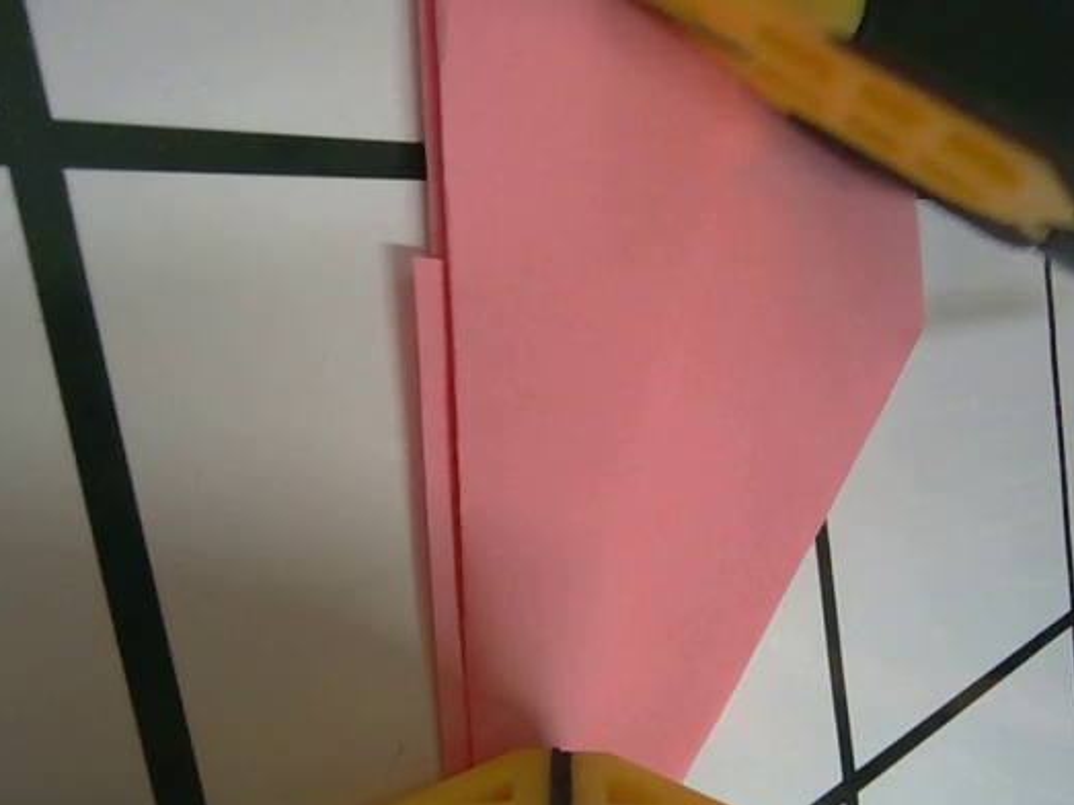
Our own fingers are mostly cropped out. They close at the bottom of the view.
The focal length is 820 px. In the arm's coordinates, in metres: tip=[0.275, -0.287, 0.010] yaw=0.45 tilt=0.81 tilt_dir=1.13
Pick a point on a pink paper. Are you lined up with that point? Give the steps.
Pink paper: pixel (656, 391)
Spot straight below the gripper: (537, 783)
Offset right in the picture: about 0.019 m
Offset up in the picture: about 0.049 m
Picture right, in the arm's axes = (cos(yaw), sin(yaw)) = (cos(0.45), sin(0.45)) = (0.900, 0.435)
Picture up, in the arm's axes = (-sin(yaw), cos(yaw)) = (-0.435, 0.900)
Move = offset right * picture right + offset up * picture up = 0.019 * (0.900, 0.435) + 0.049 * (-0.435, 0.900) = (-0.004, 0.052) m
New position = tip + move = (0.275, -0.287) + (-0.004, 0.052) = (0.271, -0.235) m
Distance to move = sqrt((-0.004)^2 + 0.052^2) = 0.052 m
Lined up (within 0.02 m)? 0.052 >= 0.02, so no
